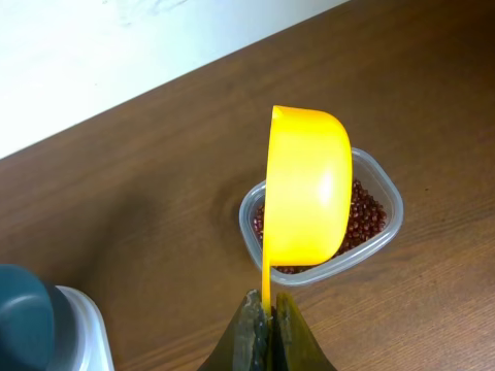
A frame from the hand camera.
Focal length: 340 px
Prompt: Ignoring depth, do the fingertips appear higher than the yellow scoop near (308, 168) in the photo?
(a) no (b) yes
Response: (a)

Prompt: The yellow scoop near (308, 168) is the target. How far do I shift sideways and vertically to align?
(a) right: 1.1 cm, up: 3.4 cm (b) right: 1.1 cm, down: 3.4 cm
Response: (a)

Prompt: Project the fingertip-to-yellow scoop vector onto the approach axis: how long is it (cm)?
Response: 2.1 cm

